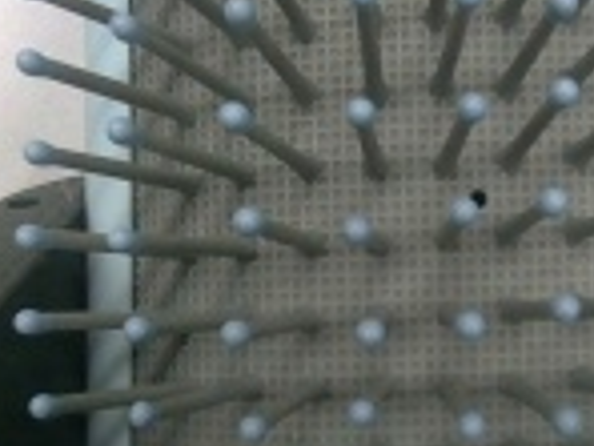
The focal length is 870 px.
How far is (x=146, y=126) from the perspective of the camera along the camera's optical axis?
83 millimetres

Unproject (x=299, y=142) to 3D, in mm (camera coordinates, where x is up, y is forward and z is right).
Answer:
(7, 84, 0)

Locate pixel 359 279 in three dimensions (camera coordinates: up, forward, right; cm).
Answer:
(-0.5, 8.3, 0.6)

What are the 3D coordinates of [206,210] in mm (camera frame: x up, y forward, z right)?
(1, 84, -8)

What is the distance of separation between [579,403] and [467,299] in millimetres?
15

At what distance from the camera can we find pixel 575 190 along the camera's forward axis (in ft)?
0.267

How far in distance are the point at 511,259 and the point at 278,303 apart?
22mm

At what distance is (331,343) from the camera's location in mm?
82

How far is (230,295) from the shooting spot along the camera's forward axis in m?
0.083

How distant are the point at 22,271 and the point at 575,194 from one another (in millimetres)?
50

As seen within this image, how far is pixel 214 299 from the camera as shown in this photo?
83mm

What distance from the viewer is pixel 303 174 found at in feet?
0.265

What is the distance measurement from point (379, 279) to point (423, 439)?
0.052 feet

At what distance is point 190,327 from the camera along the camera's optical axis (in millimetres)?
77

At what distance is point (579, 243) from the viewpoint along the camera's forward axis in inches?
3.24

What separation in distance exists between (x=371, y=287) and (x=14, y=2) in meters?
0.057

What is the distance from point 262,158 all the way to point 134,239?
1.5 cm

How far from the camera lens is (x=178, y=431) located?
3.19 inches
